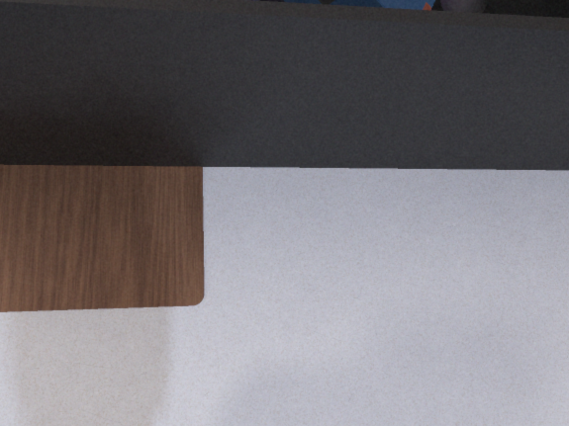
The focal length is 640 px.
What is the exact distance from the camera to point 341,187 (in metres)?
0.54

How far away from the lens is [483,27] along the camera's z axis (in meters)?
0.34

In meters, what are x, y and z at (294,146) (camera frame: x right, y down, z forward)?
(0.008, -0.051, 0.493)

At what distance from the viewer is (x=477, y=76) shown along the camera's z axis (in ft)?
1.29

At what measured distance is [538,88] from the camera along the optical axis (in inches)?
16.28

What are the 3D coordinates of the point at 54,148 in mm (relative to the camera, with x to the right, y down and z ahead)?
(-169, -47, 476)

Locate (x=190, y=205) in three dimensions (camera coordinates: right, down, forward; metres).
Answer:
(-0.075, -0.006, 0.515)

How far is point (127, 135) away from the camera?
45.9 centimetres

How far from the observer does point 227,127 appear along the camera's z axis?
451 millimetres

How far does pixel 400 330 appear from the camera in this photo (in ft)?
1.68

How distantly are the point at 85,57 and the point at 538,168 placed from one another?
0.40m

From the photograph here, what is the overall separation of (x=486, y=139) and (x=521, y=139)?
0.03 metres

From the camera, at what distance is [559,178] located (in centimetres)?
57.4

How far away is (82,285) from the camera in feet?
1.59
